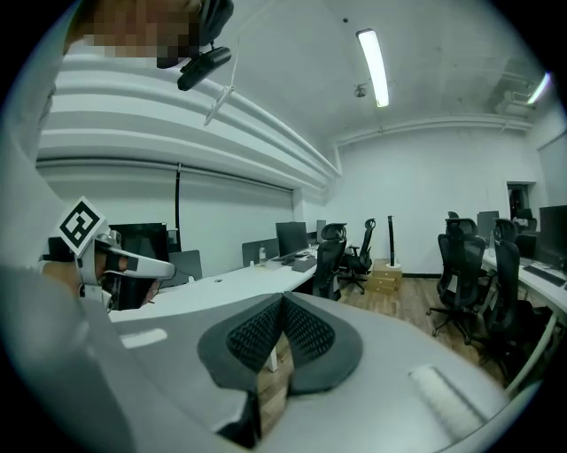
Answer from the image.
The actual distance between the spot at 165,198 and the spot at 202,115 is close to 83.5 centimeters.
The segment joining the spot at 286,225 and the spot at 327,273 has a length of 62.9 centimeters.
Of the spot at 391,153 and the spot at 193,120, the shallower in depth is the spot at 193,120.
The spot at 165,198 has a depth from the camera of 93.1 centimeters.
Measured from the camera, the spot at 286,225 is 127.2 centimeters away.
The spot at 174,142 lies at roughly 80.8 centimeters from the camera.
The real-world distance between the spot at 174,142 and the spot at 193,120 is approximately 25.9 centimeters.
